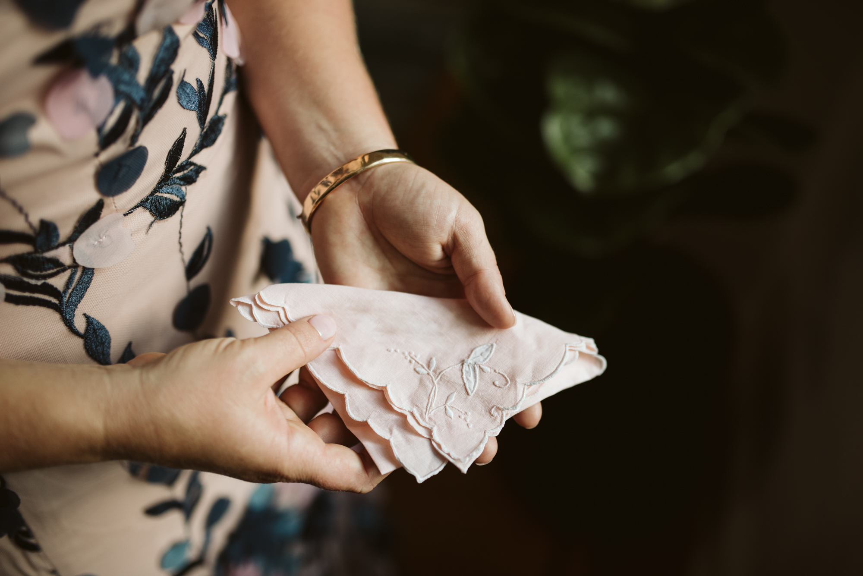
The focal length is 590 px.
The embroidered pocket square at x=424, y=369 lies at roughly 0.282 m from the camera.
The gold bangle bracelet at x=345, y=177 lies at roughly 0.304 m from the camera.
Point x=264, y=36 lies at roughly 0.297 m from the camera.
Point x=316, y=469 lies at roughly 0.251 m from the camera.
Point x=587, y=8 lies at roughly 0.425 m from the camera.
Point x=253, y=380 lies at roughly 0.235 m from the camera.
